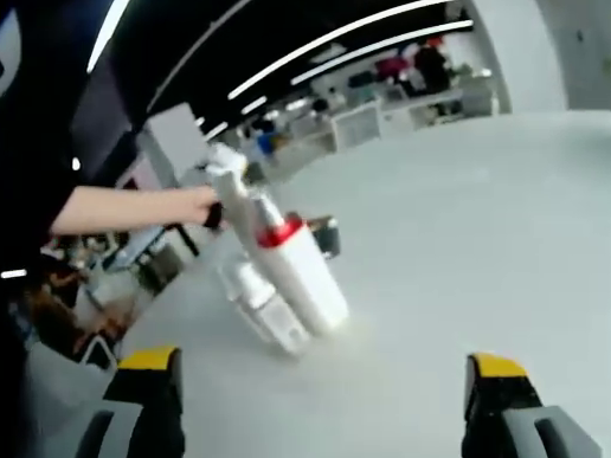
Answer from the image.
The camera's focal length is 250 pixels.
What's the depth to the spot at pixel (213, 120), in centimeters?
519.1 centimeters.

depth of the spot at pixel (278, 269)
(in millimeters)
209 millimeters.

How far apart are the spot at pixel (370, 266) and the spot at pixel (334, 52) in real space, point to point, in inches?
202.7 inches.

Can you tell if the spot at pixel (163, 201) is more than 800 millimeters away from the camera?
No.

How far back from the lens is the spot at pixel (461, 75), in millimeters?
2764 millimeters.

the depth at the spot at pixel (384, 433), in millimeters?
131 millimeters.

